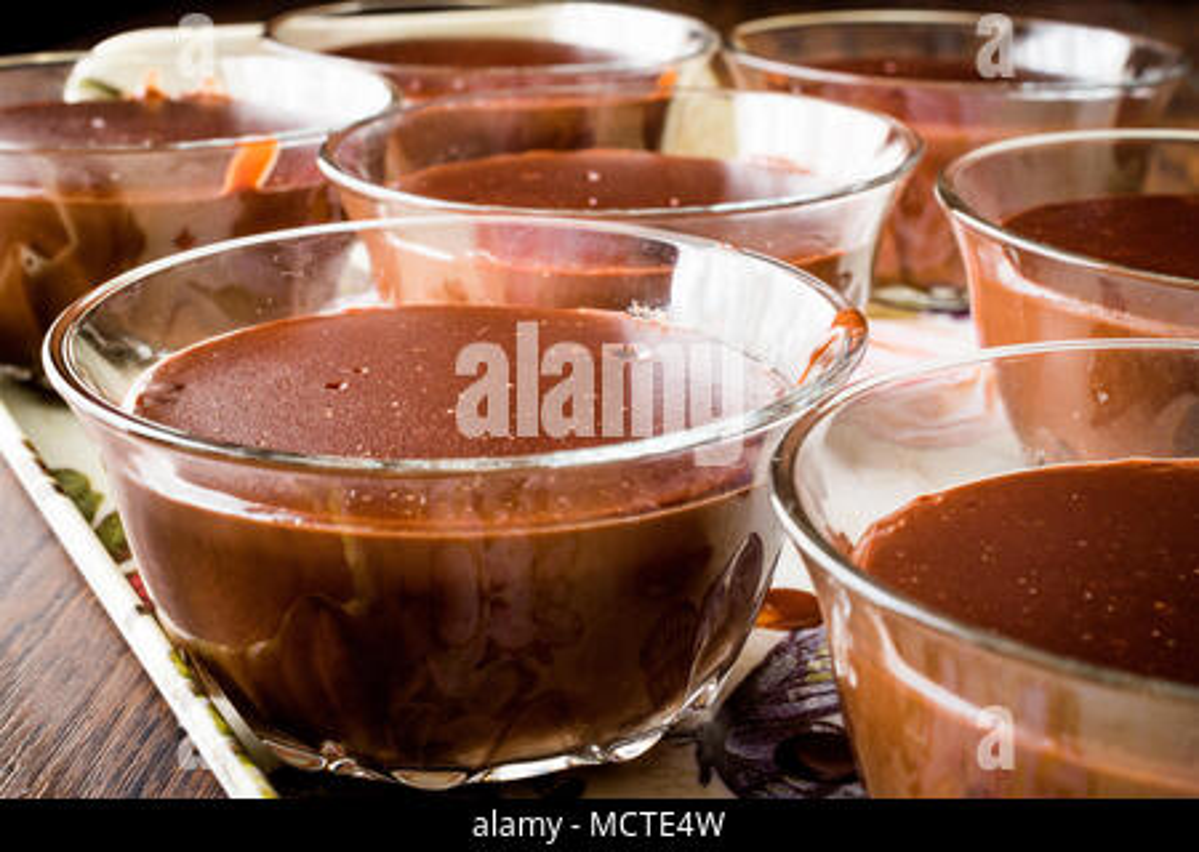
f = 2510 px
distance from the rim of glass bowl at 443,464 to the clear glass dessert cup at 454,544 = 0.4 inches
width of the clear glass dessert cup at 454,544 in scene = 3.2 inches
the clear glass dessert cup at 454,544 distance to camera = 11.7 inches
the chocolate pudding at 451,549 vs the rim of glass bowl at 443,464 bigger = the rim of glass bowl
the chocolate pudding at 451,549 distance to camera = 11.7 inches
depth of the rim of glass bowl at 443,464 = 11.4 inches
